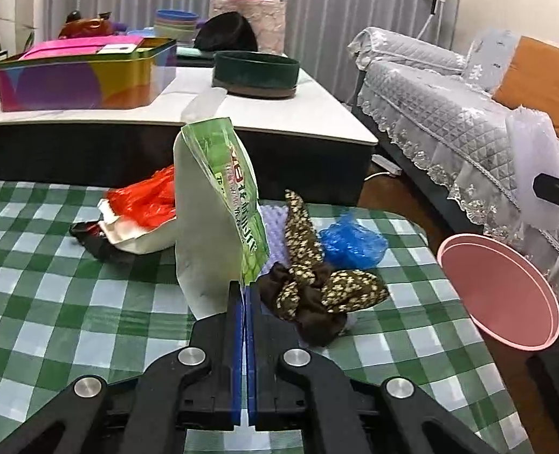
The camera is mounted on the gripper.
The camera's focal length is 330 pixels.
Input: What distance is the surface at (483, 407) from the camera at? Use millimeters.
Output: Approximately 220 millimeters.
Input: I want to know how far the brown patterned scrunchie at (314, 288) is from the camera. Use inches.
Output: Approximately 9.9 inches.
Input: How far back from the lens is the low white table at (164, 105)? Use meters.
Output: Approximately 0.394 meters.
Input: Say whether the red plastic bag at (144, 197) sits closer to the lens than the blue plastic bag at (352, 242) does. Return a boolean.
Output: True
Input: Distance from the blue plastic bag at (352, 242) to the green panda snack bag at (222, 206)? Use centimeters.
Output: Approximately 23.8 centimeters.
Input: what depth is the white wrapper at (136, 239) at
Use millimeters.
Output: Approximately 258 millimeters.
